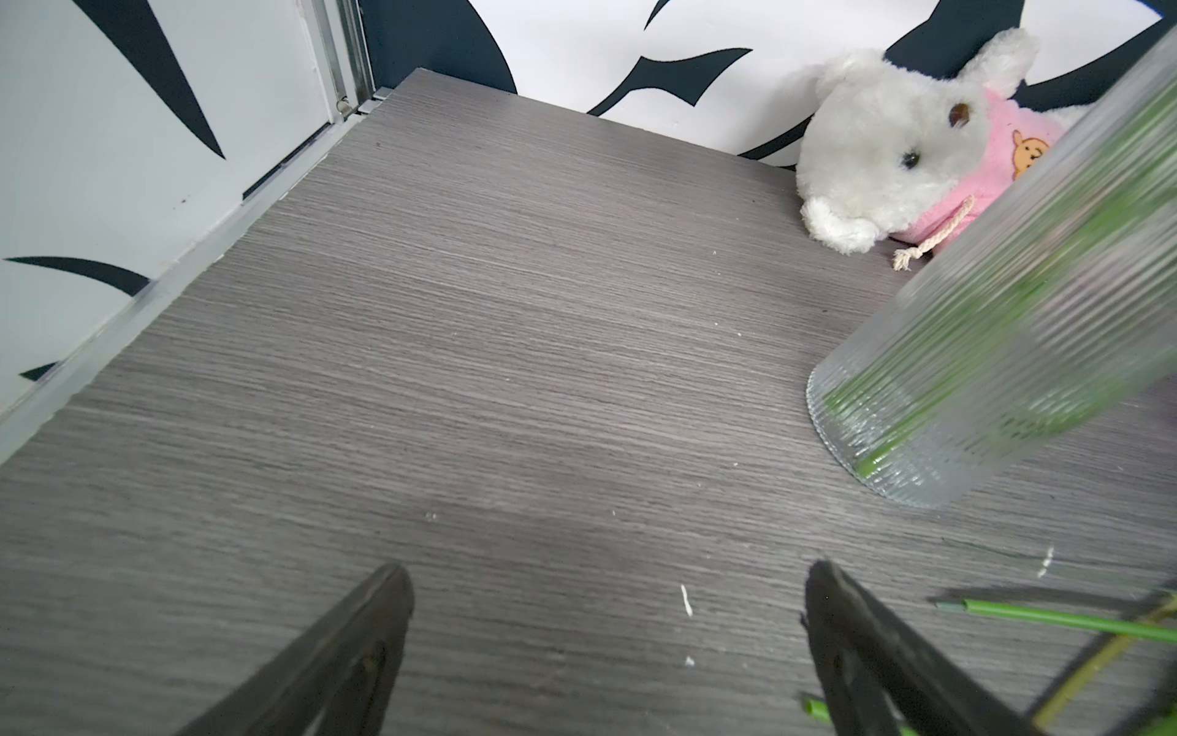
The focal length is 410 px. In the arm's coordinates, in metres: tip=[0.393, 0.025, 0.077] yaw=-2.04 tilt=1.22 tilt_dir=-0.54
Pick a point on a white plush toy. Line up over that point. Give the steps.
White plush toy: pixel (917, 146)
Spot straight below the gripper: (565, 639)
Gap right in the image ~ 0.222 m
Gap up in the image ~ 0.268 m
Image right, in the arm's axes = (cos(yaw), sin(yaw)) = (cos(-2.04), sin(-2.04)) = (-0.452, -0.892)
Image up, in the arm's axes = (-sin(yaw), cos(yaw)) = (0.892, -0.452)
Move = gap right * image right + gap up * image up = 0.222 * (-0.452, -0.892) + 0.268 * (0.892, -0.452) = (0.139, -0.319) m
Target = tip + move = (0.393, 0.025) + (0.139, -0.319) = (0.532, -0.294) m
Length of the move = sqrt(0.139**2 + (-0.319)**2) = 0.348 m
Lined up before moving (within 0.02 m)? 0.348 >= 0.02, so no
